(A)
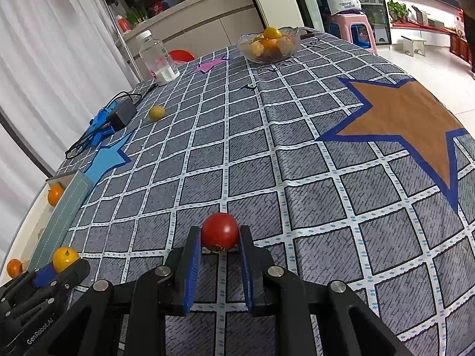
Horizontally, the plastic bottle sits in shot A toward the left.
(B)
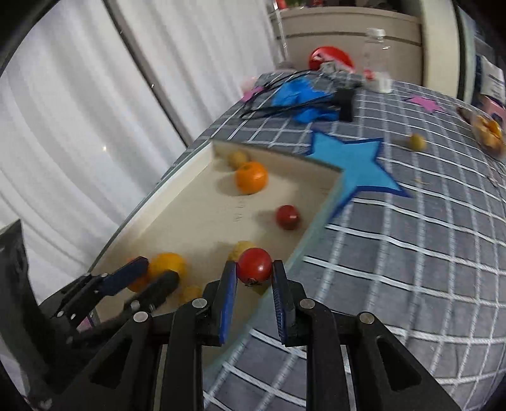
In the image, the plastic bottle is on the right.
